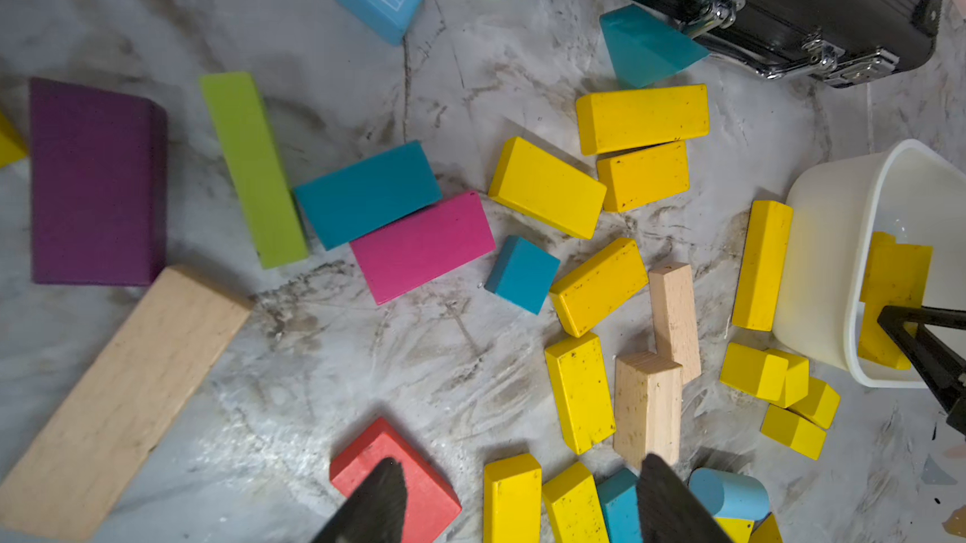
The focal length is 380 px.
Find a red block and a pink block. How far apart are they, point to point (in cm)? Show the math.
Red block: at (432, 512), depth ≈ 18.2 cm
Pink block: at (406, 254), depth ≈ 16.6 cm
Offset in the image plane ≈ 11.6 cm
Depth offset = 18.2 - 16.6 = 1.6 cm
Distance = √(offset in the image plane² + depth offset²) = √(11.6² + 1.6²) = 11.7 cm
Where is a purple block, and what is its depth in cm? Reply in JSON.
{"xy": [97, 131], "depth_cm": 12.1}
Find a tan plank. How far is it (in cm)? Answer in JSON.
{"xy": [176, 360], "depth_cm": 13.5}
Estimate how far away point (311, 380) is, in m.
0.17
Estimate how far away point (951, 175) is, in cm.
29.1
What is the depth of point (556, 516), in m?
0.22
